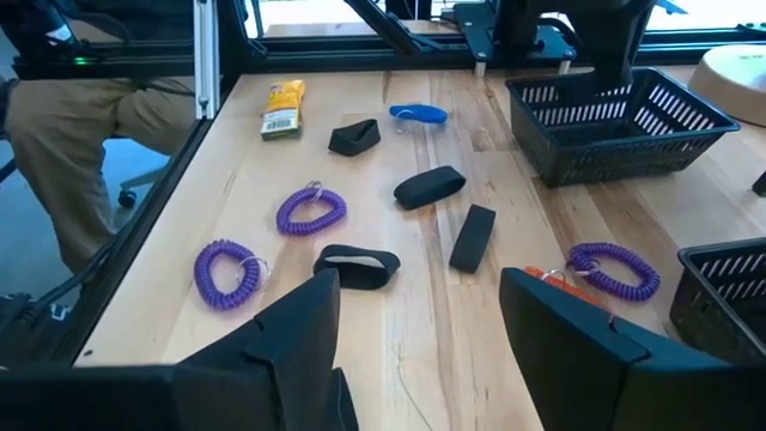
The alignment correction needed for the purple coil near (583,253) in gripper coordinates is 0.126m right and 0.067m down.
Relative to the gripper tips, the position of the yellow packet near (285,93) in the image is higher.
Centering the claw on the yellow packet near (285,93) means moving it 0.127m left and 0.030m up.
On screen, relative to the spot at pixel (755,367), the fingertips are higher.
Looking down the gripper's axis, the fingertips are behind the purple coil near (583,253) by 0.153m.
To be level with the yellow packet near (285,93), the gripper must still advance 0.351m.
